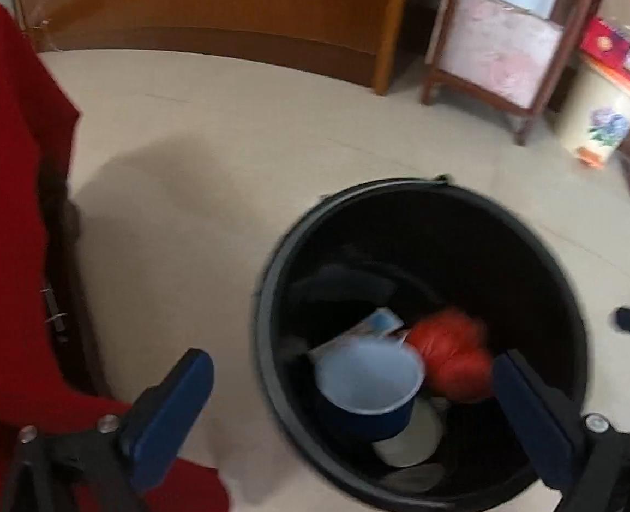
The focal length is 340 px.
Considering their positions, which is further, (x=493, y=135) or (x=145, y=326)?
(x=493, y=135)

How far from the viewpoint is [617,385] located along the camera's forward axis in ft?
1.259

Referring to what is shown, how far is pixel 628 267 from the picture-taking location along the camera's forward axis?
53.4 centimetres

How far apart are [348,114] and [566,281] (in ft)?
2.158

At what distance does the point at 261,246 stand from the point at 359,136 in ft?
1.154

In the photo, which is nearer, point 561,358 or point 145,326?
point 561,358

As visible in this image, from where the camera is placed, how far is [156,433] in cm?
7.2

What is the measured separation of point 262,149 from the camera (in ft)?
2.177

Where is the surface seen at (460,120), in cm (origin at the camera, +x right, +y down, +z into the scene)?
(37.9, -36.3, 77.7)

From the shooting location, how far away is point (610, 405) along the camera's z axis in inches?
14.37

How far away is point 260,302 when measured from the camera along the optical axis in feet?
0.660

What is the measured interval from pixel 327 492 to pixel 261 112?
76.5cm

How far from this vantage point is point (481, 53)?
0.632 meters

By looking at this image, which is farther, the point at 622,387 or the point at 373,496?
the point at 622,387

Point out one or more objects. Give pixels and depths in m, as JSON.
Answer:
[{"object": "bin", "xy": [272, 300], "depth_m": 0.203}, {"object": "pale floor", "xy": [207, 114], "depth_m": 0.737}]

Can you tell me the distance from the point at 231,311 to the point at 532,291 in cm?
38.2

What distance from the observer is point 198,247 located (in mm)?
524

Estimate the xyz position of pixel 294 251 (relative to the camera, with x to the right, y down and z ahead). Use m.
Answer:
(-0.014, -0.003, 0.225)
